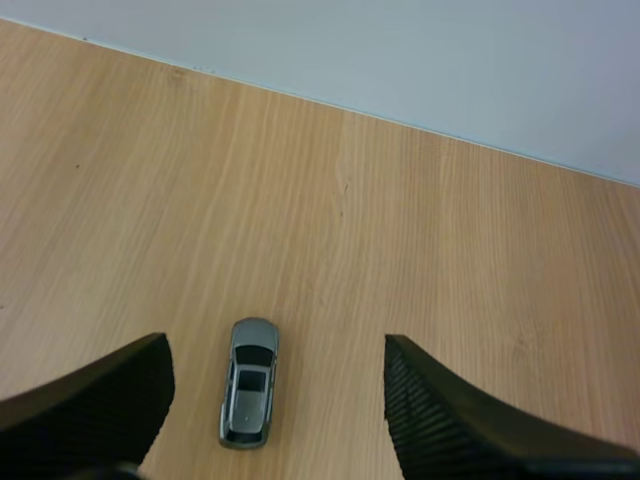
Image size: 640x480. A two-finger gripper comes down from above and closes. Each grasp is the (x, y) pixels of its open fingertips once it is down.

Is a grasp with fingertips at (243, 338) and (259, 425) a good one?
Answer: No

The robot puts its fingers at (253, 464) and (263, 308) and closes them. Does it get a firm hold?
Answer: Yes

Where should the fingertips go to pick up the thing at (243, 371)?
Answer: [[205, 377], [291, 384]]

